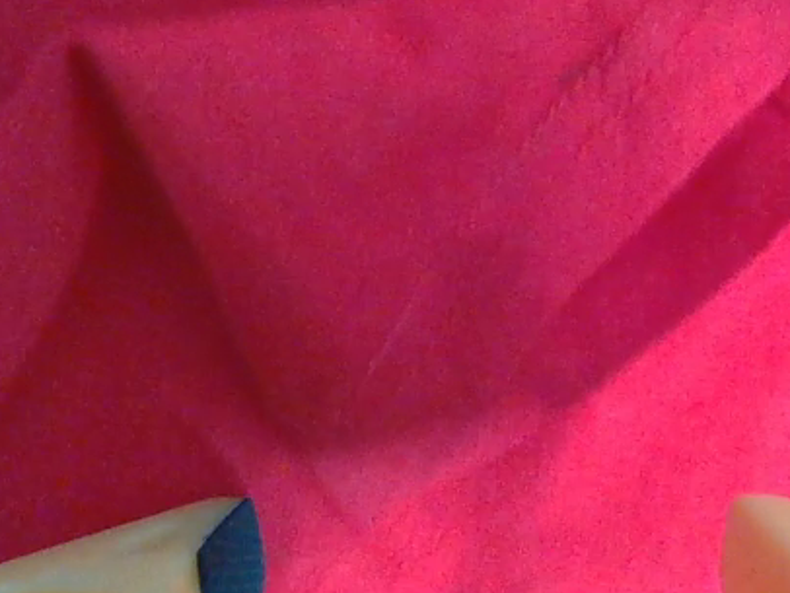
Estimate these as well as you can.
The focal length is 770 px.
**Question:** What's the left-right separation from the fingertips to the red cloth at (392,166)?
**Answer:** It comes to 0.5 in to the left.

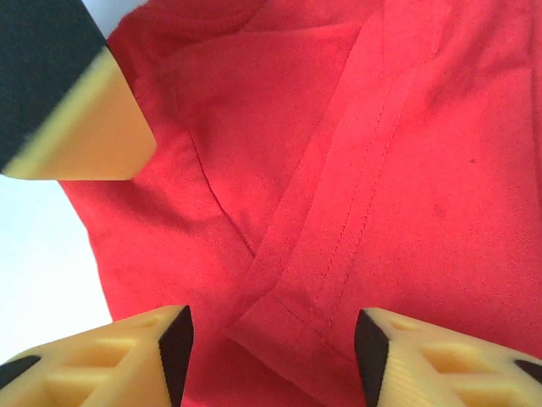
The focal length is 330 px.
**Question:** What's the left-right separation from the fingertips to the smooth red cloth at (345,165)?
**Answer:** It comes to 1.1 in to the right.

